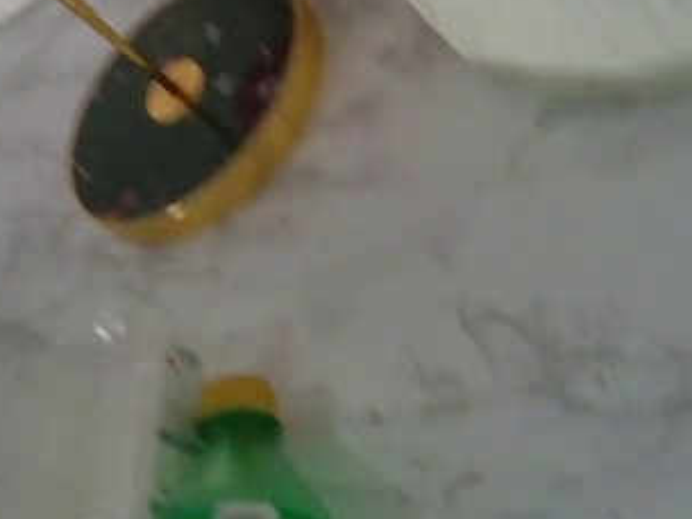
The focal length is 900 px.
Give the depth of the point at <382, 218> relative to the camera.
14.1 inches
Give the depth of the point at <264, 164> relative to the camera.
15.8 inches
Give the depth of the point at <57, 132> relative to the camera.
20.9 inches
Give the depth of the point at <677, 205> relative to the camera.
11.6 inches
Give the depth of the point at <684, 141> relative to the camera.
12.0 inches
Give the depth of the point at <182, 118> relative to the camera.
16.8 inches
Give the depth of the point at <316, 100> relative to the camera.
16.2 inches
